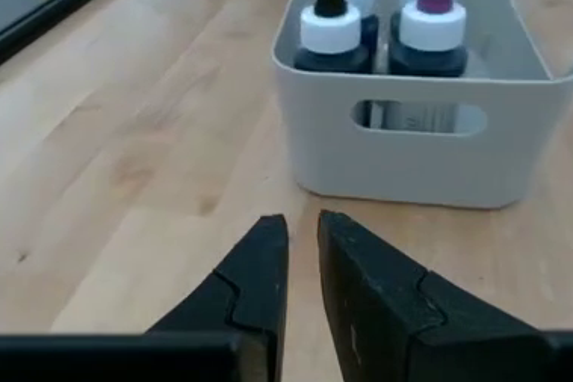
The horizontal offset in the image from the tool tip to the pale grey plastic tray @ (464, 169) is 4 inches right.
Depth-wise, along the approach, the pale grey plastic tray lies in front of the fingers by 5 inches.
